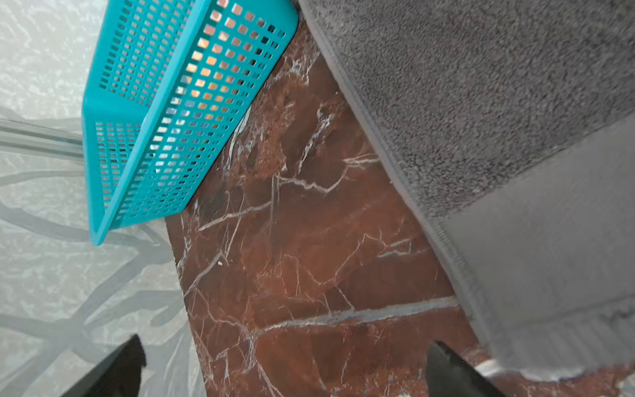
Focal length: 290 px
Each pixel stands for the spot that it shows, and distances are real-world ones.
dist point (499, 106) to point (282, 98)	17.8 centimeters
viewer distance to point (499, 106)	17.1 centimeters
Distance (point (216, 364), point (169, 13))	42.7 centimeters
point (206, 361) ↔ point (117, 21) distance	42.7 centimeters
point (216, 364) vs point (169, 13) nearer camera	Point (216, 364)
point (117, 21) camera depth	36.0 centimeters
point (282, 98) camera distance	28.1 centimeters
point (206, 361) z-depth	33.1 centimeters
